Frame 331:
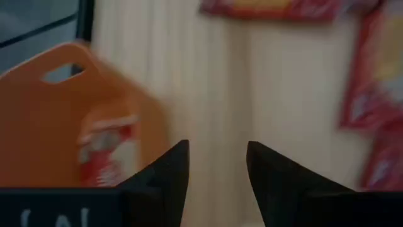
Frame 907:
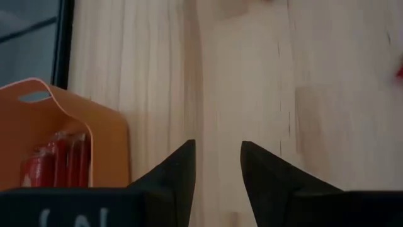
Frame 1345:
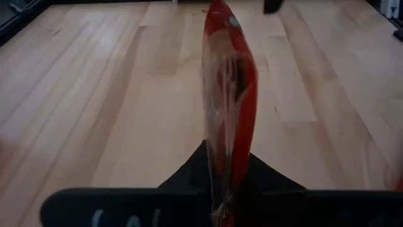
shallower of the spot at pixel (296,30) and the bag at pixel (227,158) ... bag at pixel (227,158)
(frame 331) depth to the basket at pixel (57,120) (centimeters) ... 28.1
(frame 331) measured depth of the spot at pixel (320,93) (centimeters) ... 20.4
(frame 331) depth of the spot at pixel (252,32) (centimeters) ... 24.3
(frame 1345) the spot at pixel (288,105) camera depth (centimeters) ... 25.8
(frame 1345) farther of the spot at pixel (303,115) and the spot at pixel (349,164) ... spot at pixel (303,115)
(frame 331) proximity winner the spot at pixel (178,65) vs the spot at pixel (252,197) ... spot at pixel (252,197)
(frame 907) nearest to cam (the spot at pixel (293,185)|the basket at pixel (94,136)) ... spot at pixel (293,185)
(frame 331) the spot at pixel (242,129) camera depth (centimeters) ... 22.8
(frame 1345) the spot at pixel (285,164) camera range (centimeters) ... 20.8
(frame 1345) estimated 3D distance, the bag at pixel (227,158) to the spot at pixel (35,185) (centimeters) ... 22.7
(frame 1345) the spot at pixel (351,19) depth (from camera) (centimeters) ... 39.0
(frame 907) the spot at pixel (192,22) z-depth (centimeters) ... 28.9
